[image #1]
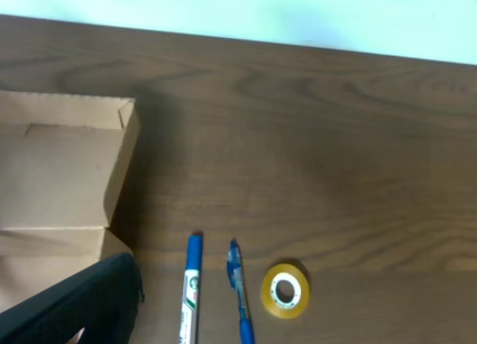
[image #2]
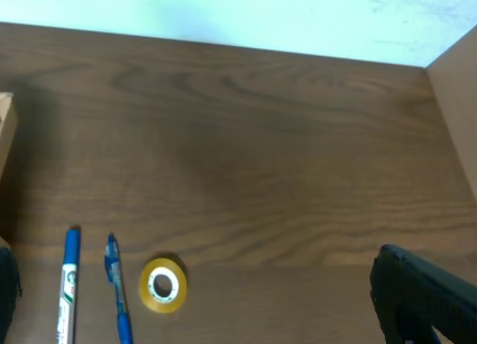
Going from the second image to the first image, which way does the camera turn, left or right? left
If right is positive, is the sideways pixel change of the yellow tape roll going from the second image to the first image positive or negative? positive
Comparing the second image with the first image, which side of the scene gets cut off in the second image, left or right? left
